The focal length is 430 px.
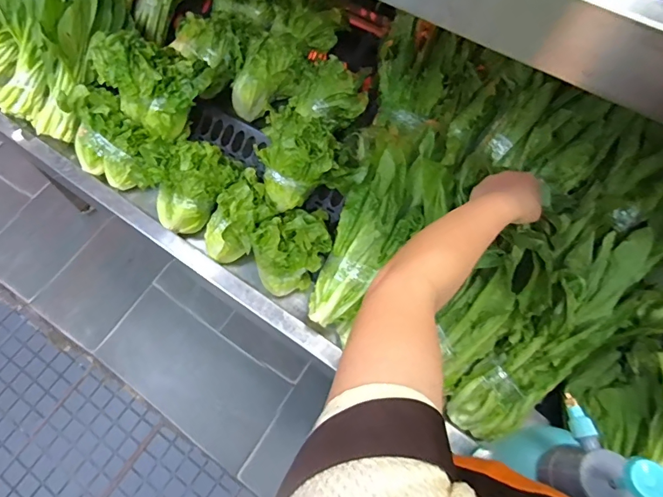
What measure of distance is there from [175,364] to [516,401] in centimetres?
108.4

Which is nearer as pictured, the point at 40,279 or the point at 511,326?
the point at 511,326

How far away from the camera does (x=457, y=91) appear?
0.829 meters

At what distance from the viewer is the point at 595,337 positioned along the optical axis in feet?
2.163

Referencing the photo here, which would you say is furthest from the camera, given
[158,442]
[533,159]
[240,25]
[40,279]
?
[40,279]

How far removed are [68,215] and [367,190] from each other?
4.394 ft

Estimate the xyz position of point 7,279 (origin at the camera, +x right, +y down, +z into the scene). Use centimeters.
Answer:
(-118.0, 11.3, 146.5)

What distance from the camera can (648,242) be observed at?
64.9cm

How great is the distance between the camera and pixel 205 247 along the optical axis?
2.599ft

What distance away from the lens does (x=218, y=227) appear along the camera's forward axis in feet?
2.447

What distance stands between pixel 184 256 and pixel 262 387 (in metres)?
0.722

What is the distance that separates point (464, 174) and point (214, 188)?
0.424 meters

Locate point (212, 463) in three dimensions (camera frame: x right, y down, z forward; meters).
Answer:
(-0.359, 0.645, 1.261)

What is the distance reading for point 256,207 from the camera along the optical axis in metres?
0.724

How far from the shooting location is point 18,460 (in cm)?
124.3

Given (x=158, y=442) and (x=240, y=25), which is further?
(x=158, y=442)

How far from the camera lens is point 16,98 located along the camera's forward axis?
0.836 metres

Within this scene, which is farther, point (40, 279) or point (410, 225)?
point (40, 279)

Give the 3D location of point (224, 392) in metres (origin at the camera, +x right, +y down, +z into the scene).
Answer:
(-0.346, 0.463, 1.360)

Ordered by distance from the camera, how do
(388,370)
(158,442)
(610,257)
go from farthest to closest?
(158,442) → (610,257) → (388,370)

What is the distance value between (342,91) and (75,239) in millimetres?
1228

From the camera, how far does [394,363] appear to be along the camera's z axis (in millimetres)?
274

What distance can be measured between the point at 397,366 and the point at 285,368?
1174mm
